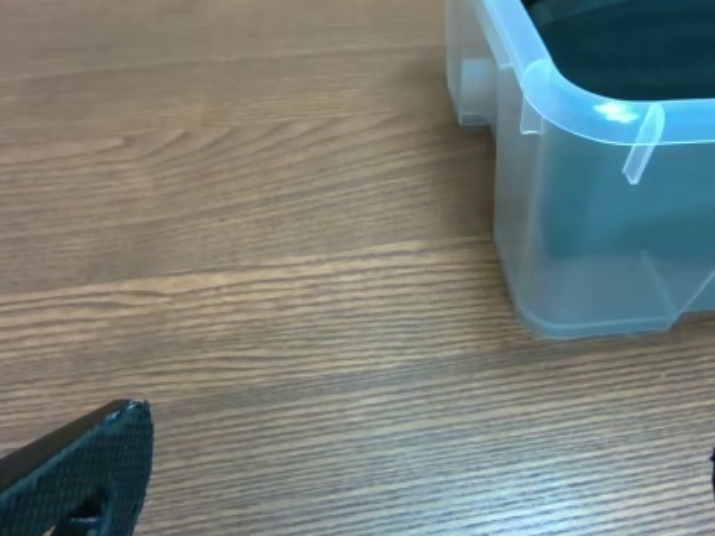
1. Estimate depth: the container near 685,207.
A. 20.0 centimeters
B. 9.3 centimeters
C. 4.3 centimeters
A. 20.0 centimeters
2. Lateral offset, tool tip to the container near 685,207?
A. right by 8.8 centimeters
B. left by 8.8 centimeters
A. right by 8.8 centimeters
